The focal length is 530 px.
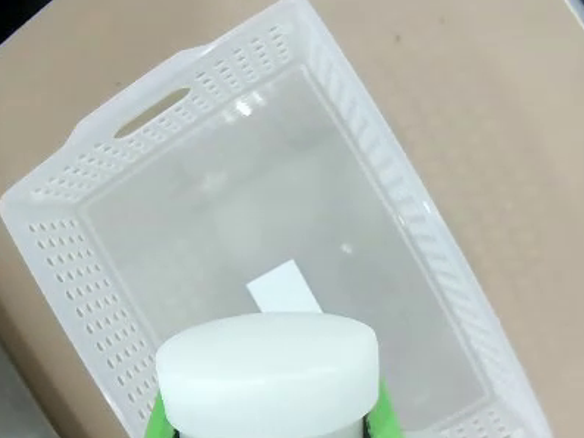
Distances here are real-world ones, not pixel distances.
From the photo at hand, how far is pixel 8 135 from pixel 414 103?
29.2cm

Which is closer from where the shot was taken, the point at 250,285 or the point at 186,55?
the point at 186,55

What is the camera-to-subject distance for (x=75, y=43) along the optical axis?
0.36 m

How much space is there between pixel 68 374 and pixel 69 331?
0.340 ft

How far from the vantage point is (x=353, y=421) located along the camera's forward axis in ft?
0.38

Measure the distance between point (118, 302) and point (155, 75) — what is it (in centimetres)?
15.6

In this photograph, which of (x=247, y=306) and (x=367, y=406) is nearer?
(x=367, y=406)

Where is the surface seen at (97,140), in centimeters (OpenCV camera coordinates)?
(-10.9, -4.7, 28.8)

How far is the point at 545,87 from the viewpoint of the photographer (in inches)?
13.01

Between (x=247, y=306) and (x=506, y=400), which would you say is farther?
(x=247, y=306)

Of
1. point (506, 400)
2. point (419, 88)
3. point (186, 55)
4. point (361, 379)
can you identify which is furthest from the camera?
point (419, 88)

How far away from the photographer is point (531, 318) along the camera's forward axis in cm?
33.1

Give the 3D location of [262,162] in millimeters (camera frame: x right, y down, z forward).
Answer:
(-19, -37, 346)

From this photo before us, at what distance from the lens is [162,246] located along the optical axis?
351mm

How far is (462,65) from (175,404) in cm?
29.9

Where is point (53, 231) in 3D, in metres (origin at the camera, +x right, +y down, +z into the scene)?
(-0.150, 0.005, 0.314)

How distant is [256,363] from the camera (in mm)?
116

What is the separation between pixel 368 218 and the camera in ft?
1.12

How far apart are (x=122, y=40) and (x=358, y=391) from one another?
32.0cm

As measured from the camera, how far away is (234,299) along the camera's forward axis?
0.35m

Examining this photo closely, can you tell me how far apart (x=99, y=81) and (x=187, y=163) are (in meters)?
0.09

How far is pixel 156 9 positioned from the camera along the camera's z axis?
1.154 ft

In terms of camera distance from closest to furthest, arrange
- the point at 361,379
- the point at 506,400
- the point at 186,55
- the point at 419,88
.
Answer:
the point at 361,379, the point at 186,55, the point at 506,400, the point at 419,88
